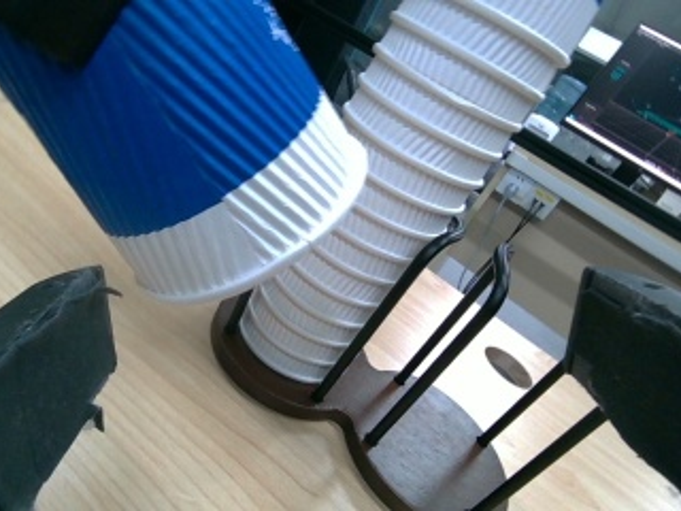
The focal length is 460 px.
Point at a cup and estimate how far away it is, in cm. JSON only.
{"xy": [171, 137], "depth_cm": 8.5}
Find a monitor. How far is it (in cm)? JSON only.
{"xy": [669, 96], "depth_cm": 147.1}
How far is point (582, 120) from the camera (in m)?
1.60
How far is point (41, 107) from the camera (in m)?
0.08
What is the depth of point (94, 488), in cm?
18.3
